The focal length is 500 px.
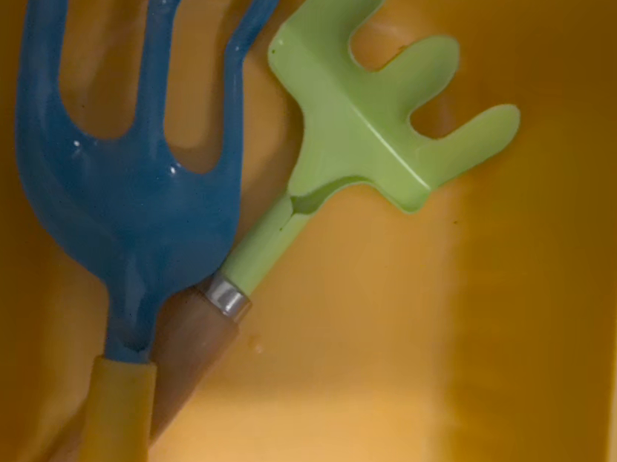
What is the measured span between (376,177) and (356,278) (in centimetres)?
3.3

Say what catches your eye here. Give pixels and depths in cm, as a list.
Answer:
- mustard-yellow storage box [557,251]: 15.7 cm
- light green flat-toothed rake [365,121]: 17.2 cm
- blue three-tined hand rake [135,175]: 12.6 cm

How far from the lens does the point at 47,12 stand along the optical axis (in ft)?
0.378

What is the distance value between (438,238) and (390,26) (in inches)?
2.75

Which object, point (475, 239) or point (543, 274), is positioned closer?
point (543, 274)

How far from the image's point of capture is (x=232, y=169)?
0.157 meters

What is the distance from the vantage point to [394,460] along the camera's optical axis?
180 millimetres

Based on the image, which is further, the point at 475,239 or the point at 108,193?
the point at 475,239

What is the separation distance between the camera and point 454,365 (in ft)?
0.604

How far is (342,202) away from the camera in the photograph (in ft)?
0.602

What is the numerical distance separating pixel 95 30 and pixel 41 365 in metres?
0.104

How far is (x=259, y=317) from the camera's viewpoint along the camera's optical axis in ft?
0.566

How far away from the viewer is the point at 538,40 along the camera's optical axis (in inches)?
6.56

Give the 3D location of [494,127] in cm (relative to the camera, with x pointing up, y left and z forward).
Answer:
(2.8, -5.5, 17.3)

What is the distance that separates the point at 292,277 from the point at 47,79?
0.096 m

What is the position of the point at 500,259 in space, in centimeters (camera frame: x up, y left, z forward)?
(-1.0, -6.1, 17.6)

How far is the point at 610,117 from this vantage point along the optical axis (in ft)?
0.484

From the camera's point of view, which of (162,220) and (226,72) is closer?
(162,220)
